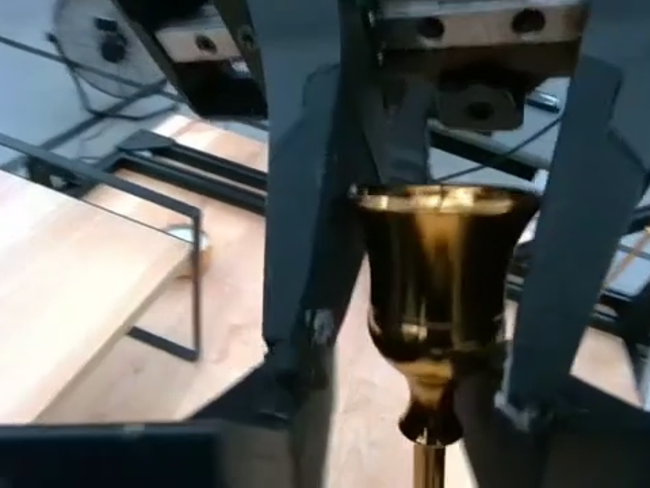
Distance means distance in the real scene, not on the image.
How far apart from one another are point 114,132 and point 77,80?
587mm

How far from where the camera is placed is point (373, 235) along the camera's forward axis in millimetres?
77

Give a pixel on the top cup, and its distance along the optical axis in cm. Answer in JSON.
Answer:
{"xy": [444, 277], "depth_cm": 7.4}

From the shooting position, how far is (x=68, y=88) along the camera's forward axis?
8.031 feet

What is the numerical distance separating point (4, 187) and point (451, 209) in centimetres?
38.1

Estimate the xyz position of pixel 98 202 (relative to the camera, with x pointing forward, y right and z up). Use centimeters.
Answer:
(57.2, -29.0, 5.3)

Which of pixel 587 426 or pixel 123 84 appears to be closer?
pixel 587 426

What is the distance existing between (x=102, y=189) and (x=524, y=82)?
23.56 inches

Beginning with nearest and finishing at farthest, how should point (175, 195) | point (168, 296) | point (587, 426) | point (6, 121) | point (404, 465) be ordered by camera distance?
point (587, 426) → point (404, 465) → point (168, 296) → point (175, 195) → point (6, 121)

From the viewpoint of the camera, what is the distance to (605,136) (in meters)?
0.055

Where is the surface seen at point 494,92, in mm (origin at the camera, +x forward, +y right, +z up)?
(102, 40, 36)

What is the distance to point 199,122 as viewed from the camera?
0.765 metres

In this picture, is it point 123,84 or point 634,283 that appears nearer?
point 634,283

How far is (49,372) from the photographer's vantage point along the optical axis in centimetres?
24.2

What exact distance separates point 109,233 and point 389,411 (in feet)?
0.979

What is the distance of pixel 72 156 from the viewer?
2.002 metres

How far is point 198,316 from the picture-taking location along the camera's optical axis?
0.435m

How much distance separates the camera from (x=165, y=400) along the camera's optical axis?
0.396 meters
